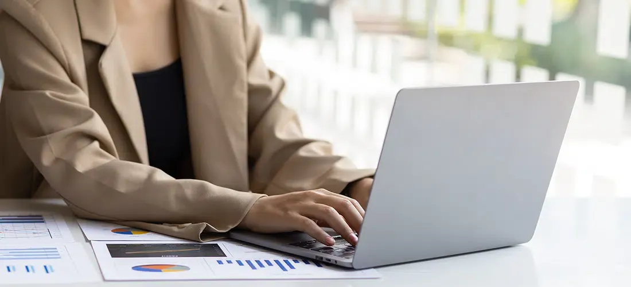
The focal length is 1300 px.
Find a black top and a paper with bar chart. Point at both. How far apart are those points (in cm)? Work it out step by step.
Black top: pixel (165, 118), depth ≈ 194.4 cm
Paper with bar chart: pixel (210, 263), depth ≈ 139.2 cm
Gap in the image plane ≈ 20.0 cm
Depth gap = 194.4 - 139.2 = 55.2 cm
Distance = √(gap in the image plane² + depth gap²) = √(20.0² + 55.2²) = 58.7 cm
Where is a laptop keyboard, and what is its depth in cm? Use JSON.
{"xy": [329, 249], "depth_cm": 143.6}
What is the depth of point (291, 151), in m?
1.875
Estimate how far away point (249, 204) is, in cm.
153.3
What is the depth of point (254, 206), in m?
1.532
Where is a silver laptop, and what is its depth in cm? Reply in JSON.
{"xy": [453, 174], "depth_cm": 139.4}
